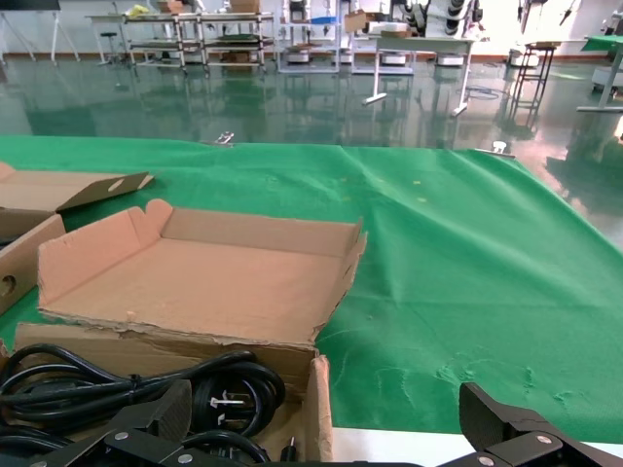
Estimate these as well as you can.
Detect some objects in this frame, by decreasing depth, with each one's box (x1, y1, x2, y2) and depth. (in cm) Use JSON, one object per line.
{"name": "black stool", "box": [100, 32, 121, 64], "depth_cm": 557.4}
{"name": "metal shelf rack", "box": [125, 14, 208, 74], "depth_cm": 533.8}
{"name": "white folding table", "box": [86, 14, 128, 64], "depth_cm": 533.6}
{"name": "metal shelf rack", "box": [276, 0, 342, 74], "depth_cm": 505.6}
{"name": "metal shelf rack", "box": [349, 33, 416, 75], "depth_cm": 485.3}
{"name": "metal shelf rack", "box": [199, 13, 275, 72], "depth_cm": 468.9}
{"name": "black stool", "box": [515, 42, 560, 103], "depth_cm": 394.3}
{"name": "white folding table", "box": [363, 36, 474, 116], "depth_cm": 278.4}
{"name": "open cardboard box", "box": [0, 162, 152, 314], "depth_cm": 49.6}
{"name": "green tablecloth", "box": [0, 137, 623, 442], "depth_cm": 40.3}
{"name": "open cardboard box", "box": [16, 199, 366, 461], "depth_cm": 34.6}
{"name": "black power cable", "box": [0, 344, 285, 437], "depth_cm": 26.0}
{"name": "black power cable", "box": [182, 430, 271, 463], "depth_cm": 21.6}

